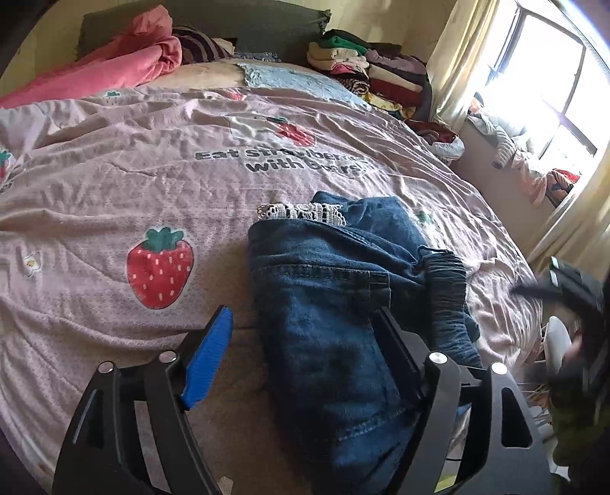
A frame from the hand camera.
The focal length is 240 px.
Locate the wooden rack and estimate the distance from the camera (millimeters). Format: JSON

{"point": null, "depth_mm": null}

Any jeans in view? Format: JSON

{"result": true}

